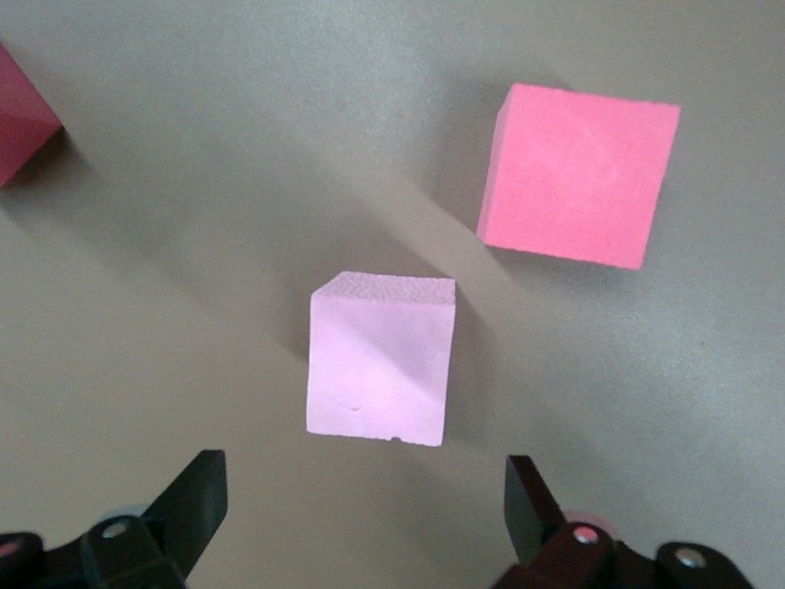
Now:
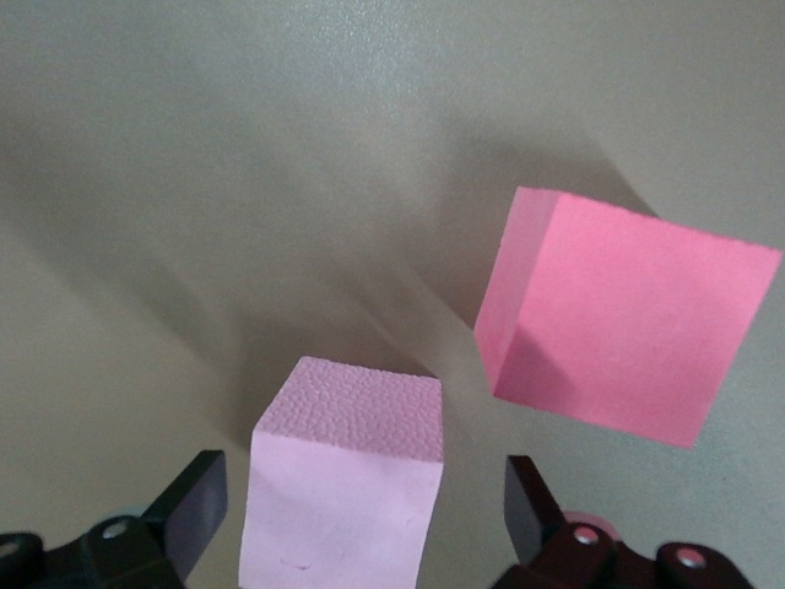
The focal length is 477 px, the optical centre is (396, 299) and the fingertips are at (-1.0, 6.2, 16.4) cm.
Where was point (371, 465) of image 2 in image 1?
[401, 313]
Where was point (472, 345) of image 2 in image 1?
[477, 245]
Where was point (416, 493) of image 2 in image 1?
[437, 333]
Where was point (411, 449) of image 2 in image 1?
[430, 301]
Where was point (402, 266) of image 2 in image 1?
[415, 193]
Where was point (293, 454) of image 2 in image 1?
[342, 311]
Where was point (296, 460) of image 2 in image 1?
[344, 316]
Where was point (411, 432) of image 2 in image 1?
[430, 295]
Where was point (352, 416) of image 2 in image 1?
[384, 291]
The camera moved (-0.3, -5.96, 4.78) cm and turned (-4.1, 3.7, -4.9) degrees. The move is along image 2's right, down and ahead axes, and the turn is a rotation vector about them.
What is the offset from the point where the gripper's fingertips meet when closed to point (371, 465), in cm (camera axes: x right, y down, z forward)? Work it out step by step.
Same point in image 1: (401, 313)
Lens distortion: small
With the camera's turn undone = (401, 313) rotated by (4.1, -3.7, 4.9) degrees = (370, 278)
Disparity in y = 278 − 465 = -187 px
Pixels from centre = 278 − 299 = -21 px
Depth = (focal length × move down − pixels from centre × move ahead) ÷ disparity = (477 × (-5.96) − (-21) × 4.78) ÷ (-187) = (-2842.92 − (-100.38)) ÷ (-187) = -2742.54 ÷ (-187) = 14.7 cm
Right of the camera = (x − centre x) × depth ÷ focal length = (371 − 396) × 14.7 ÷ 477 = -0.8 cm
Down from the camera = (y − centre y) × depth ÷ focal length = (465 − 299) × 14.7 ÷ 477 = 5.1 cm
Offset = (right, down, depth) − fingertips = (-0.8, 5.1, 14.7) − (-1.0, 6.2, 16.4) = (0.2, -1.1, -1.7) cm
Is that point where the fingertips would close? maybe
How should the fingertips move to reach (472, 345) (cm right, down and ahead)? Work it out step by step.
Same point in image 1: (477, 245)
Lens distortion: small
With the camera's turn undone = (477, 245) rotated by (4.1, -3.7, 4.9) degrees = (452, 217)
Disparity in y = 217 − 345 = -128 px
Pixels from centre = 217 − 299 = -82 px
Depth = (focal length × move down − pixels from centre × move ahead) ÷ disparity = (477 × (-5.96) − (-82) × 4.78) ÷ (-128) = (-2842.92 − (-391.96)) ÷ (-128) = -2450.96 ÷ (-128) = 19.1 cm
Right of the camera = (x − centre x) × depth ÷ focal length = (472 − 396) × 19.1 ÷ 477 = 3.0 cm
Down from the camera = (y − centre y) × depth ÷ focal length = (345 − 299) × 19.1 ÷ 477 = 1.8 cm
Offset = (right, down, depth) − fingertips = (3.0, 1.8, 19.1) − (-1.0, 6.2, 16.4) = (4.0, -4.4, 2.7) cm
Is that point where the fingertips would close? no
